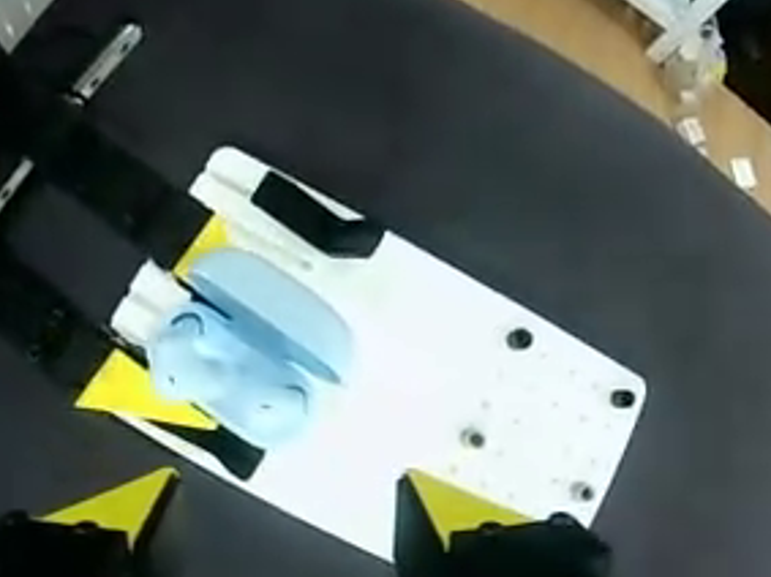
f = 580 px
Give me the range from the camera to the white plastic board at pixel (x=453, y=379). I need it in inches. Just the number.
11.9
